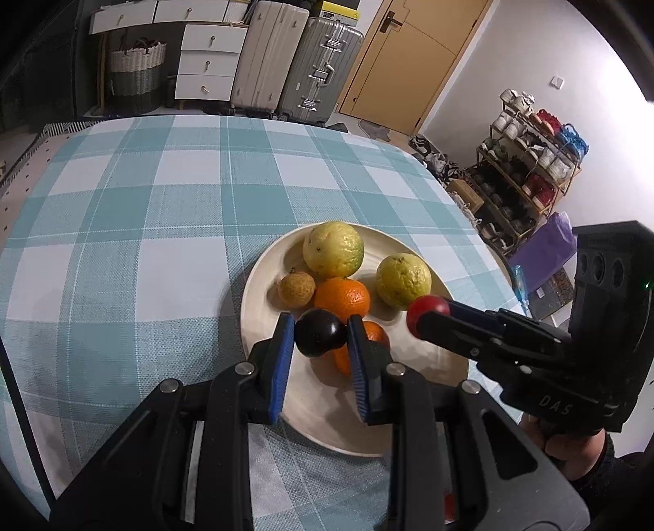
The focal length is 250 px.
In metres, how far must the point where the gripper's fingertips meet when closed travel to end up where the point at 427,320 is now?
0.06

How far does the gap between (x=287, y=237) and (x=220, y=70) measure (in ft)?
4.72

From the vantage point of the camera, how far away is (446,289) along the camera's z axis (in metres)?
0.23

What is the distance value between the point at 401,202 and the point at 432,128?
234.3 centimetres

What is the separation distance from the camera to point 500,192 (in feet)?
4.49

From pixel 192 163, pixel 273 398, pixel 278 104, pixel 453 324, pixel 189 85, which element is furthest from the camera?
pixel 278 104

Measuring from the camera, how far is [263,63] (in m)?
1.07

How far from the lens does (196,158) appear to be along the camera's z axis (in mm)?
265

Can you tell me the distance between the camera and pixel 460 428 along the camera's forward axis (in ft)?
0.18

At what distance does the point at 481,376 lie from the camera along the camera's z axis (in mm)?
209

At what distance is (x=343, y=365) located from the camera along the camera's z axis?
15.3 centimetres

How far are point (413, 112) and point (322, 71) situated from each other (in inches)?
50.88

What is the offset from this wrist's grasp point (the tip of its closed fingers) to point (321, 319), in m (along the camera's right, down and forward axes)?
(0.001, -0.004, -0.009)

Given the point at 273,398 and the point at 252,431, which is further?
the point at 252,431

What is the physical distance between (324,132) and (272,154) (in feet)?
0.51

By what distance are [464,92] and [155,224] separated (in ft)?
8.48

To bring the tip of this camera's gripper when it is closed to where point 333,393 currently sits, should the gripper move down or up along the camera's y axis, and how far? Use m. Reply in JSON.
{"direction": "down", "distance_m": 0.061}

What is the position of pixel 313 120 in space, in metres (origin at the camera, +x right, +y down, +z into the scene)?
(-0.044, -0.871, 1.445)

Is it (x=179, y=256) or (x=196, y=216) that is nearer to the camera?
(x=179, y=256)

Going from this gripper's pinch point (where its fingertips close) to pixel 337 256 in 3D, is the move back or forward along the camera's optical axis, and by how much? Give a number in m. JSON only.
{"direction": "forward", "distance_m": 0.051}

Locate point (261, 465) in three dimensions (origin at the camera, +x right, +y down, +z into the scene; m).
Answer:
(-0.037, 0.131, 0.113)

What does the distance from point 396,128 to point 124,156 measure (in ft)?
8.16

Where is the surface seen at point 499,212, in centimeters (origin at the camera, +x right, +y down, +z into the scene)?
(117.9, -28.7, 133.0)

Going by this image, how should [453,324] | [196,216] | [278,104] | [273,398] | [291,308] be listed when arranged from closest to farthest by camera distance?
[273,398], [453,324], [291,308], [196,216], [278,104]

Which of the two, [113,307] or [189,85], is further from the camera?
[189,85]

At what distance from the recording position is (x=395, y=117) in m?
2.08

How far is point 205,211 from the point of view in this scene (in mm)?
221
